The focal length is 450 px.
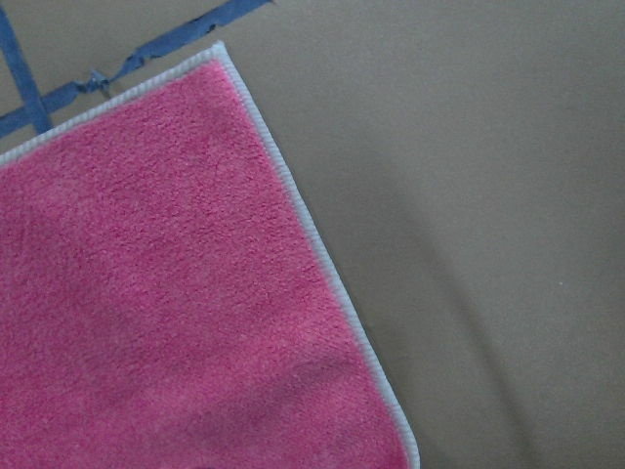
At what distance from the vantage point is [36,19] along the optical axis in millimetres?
231

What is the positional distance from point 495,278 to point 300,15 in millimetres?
157

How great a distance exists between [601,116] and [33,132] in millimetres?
275

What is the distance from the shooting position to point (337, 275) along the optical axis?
0.213 metres

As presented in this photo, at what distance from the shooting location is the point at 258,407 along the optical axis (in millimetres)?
211

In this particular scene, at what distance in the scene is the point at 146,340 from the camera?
216 mm

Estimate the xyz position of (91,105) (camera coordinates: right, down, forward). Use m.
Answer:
(-0.112, -0.064, 0.226)

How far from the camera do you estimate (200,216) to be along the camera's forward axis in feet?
0.712

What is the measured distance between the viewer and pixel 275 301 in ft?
0.701

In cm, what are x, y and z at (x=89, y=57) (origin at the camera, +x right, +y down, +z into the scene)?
(-11.3, -8.9, 22.8)

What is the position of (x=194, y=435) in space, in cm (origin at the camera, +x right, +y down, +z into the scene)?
(-5.6, 9.5, 21.3)

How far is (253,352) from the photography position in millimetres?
212

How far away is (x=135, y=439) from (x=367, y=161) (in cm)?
17.2

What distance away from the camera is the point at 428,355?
209mm

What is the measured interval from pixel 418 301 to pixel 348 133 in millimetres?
86

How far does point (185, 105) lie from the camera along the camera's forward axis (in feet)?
0.724

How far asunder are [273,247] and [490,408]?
124mm

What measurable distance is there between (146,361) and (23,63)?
0.539ft
